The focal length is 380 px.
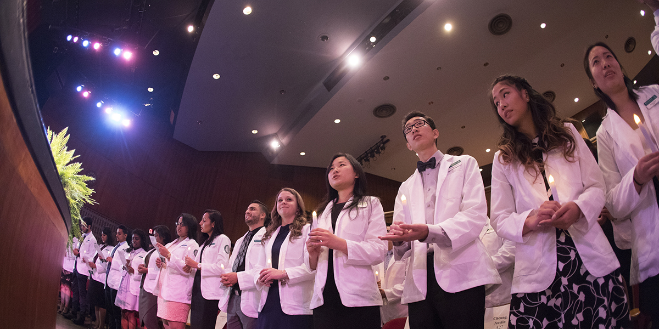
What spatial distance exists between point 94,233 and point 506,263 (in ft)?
23.9

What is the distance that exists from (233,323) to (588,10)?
703 cm

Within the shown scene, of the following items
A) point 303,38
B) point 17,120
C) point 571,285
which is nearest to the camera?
point 17,120

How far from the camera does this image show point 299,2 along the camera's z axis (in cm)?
600

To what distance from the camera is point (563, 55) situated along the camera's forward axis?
7000 mm

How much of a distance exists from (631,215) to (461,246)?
0.60 metres

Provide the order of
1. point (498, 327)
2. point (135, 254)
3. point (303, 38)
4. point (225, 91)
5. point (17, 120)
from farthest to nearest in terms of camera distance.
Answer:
point (225, 91) → point (303, 38) → point (135, 254) → point (498, 327) → point (17, 120)

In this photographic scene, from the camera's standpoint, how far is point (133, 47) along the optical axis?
24.5 ft

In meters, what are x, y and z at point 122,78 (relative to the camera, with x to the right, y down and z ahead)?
(-4.38, -1.83, 7.95)

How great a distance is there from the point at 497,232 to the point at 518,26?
6.04 m

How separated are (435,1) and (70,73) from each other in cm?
684

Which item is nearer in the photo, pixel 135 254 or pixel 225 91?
pixel 135 254

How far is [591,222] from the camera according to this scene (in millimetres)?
1242

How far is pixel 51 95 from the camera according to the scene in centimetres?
682

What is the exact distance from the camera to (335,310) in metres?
1.92

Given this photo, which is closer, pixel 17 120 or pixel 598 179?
pixel 17 120

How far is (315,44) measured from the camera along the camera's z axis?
6977 millimetres

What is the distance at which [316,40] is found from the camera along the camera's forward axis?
691cm

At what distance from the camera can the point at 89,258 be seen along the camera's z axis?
5.83 m

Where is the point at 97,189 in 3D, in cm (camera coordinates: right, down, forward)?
(-482, 52, 781)

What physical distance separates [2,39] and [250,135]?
368 inches

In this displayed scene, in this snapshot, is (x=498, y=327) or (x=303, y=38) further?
(x=303, y=38)

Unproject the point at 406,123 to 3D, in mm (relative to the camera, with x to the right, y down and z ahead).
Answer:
(438, -234, 2150)
